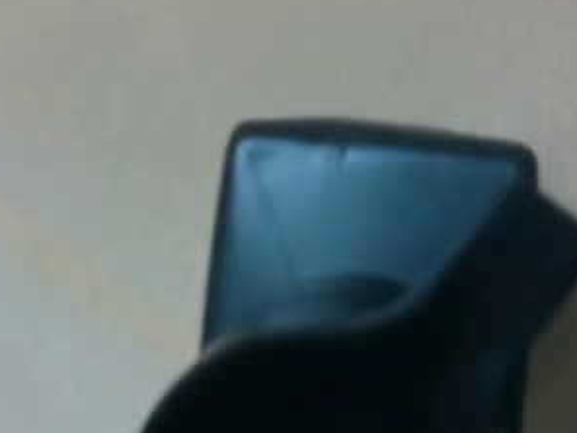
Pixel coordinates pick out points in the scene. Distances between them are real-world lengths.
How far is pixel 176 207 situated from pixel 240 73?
0.03m

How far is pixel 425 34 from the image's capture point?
213 millimetres

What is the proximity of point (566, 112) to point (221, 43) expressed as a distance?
63 millimetres

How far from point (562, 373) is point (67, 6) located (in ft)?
0.37

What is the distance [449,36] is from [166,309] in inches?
2.84

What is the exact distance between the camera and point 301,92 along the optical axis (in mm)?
217

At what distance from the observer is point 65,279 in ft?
0.74

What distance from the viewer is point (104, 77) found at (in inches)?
8.70

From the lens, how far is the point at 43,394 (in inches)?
8.95

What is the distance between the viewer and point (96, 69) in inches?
8.71

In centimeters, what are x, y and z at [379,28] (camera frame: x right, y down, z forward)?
(1.6, -3.4, 21.4)

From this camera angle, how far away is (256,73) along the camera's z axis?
0.22m

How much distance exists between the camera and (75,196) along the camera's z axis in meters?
0.22

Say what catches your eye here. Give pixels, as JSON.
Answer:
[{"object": "bottle", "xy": [369, 213]}]

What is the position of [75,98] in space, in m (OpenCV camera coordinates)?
(-0.040, -0.022, 0.222)
